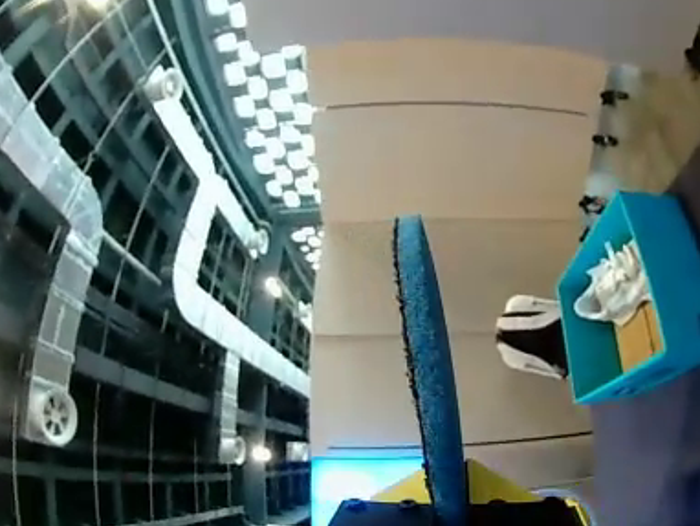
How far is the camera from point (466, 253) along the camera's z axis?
7.826ft

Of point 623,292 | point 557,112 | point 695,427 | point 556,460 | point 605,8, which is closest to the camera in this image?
point 695,427

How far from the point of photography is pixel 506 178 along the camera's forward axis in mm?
2328

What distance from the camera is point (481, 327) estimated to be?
84.73 inches

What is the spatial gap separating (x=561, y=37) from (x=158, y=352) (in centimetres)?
575.7

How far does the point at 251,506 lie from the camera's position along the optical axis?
5.621m

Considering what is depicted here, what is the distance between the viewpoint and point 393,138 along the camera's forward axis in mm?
2266

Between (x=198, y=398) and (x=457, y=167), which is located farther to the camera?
(x=198, y=398)

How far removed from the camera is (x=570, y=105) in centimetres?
195.9

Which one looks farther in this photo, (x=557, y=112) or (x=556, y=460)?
(x=557, y=112)

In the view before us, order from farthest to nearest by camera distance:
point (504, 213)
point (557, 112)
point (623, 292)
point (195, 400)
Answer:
point (195, 400) > point (504, 213) > point (557, 112) > point (623, 292)

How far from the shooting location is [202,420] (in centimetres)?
559.9

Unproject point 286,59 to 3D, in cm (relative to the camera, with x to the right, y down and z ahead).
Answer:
(-112.6, -304.9, 523.7)

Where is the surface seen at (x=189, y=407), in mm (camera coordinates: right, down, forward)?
(-2592, 2050, 5317)

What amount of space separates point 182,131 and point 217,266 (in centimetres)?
231.5

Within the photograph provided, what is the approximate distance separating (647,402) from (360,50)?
2.094 m

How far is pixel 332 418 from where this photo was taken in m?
2.062

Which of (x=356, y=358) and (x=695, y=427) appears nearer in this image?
(x=695, y=427)

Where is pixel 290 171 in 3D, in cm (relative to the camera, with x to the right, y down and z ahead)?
(-108.2, -158.6, 657.2)

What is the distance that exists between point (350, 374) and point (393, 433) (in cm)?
41.3

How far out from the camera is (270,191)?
22.489 feet

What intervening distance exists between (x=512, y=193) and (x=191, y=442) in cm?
580.8

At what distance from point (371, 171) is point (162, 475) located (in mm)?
5288
